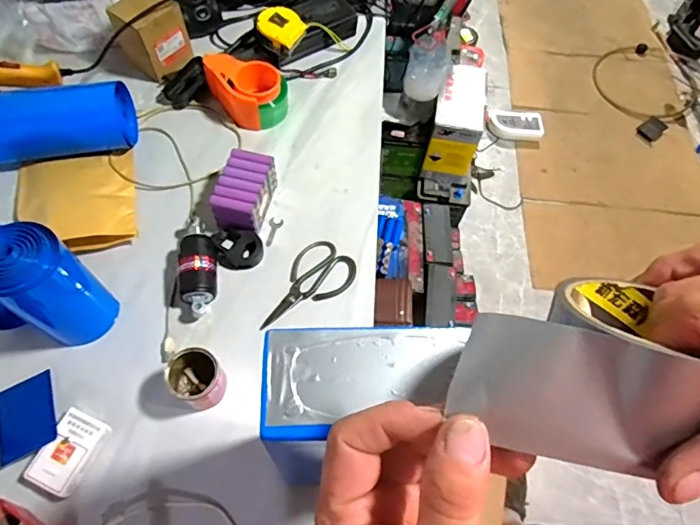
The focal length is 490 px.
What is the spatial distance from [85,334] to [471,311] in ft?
3.297

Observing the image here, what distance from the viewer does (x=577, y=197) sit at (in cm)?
178.2

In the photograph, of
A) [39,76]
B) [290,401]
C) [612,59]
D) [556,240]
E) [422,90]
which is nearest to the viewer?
[290,401]

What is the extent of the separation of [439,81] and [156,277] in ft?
3.064

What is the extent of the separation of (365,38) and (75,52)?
1.822 feet

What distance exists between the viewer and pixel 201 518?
57.2 centimetres

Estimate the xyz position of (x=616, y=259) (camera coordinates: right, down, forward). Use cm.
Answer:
(90.2, -0.9, 164.2)

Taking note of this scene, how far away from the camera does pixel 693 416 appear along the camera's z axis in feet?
0.664

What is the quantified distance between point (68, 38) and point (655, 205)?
72.91 inches

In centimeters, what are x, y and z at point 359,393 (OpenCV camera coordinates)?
(0.6, 8.1, 30.0)

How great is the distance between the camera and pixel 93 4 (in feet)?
2.923

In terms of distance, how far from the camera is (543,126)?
6.020 feet

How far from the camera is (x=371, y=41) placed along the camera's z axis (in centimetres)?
98.6

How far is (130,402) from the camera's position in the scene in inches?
25.05

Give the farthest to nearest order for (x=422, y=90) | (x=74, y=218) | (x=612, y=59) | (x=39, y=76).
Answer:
(x=612, y=59) → (x=422, y=90) → (x=39, y=76) → (x=74, y=218)

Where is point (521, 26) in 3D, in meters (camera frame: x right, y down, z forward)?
(0.758, -1.041, 2.141)

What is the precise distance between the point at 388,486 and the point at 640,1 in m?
2.798

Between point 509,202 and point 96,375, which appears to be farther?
point 509,202

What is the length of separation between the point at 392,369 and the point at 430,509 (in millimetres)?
119

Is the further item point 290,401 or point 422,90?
point 422,90

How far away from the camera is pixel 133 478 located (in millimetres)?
594

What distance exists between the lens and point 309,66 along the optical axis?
0.931 metres
